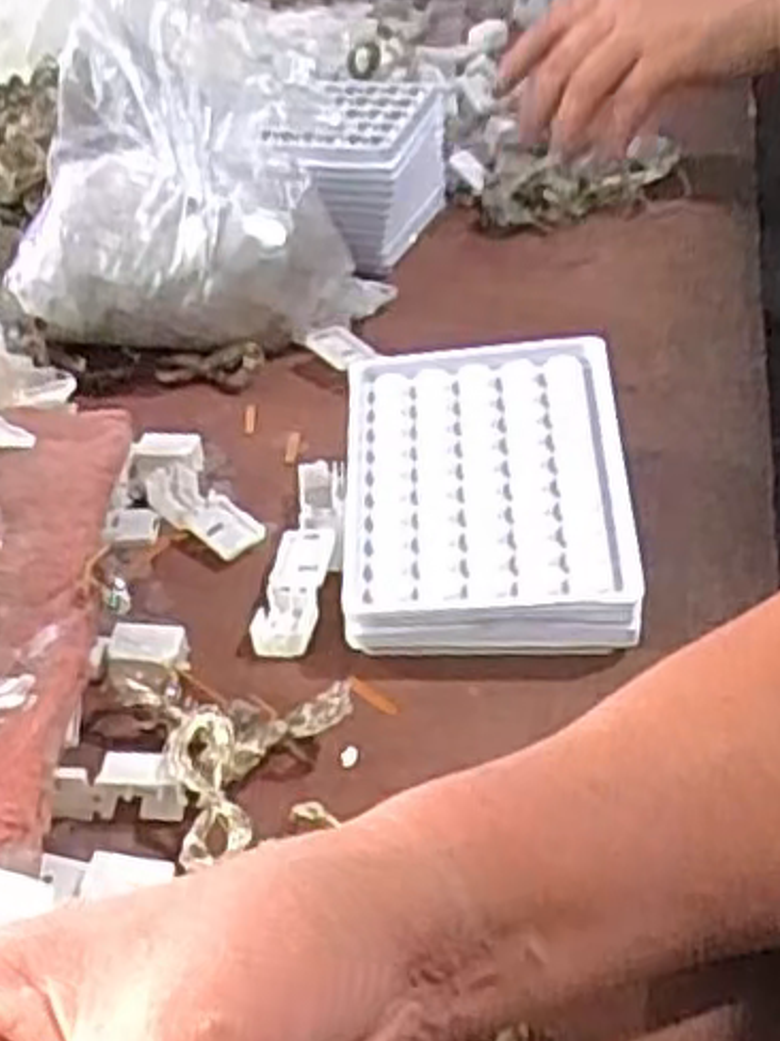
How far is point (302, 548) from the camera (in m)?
0.467
